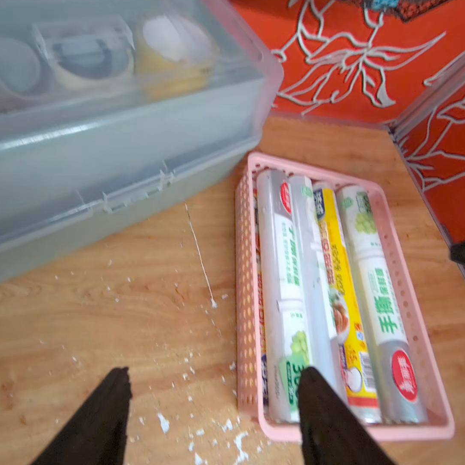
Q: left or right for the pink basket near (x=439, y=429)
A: Right, as far as I can tell.
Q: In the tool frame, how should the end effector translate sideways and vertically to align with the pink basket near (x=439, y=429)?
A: Move the gripper 27.3 cm to the right and 27.9 cm down.
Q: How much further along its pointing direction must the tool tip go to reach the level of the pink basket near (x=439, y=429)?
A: 13.6 cm.
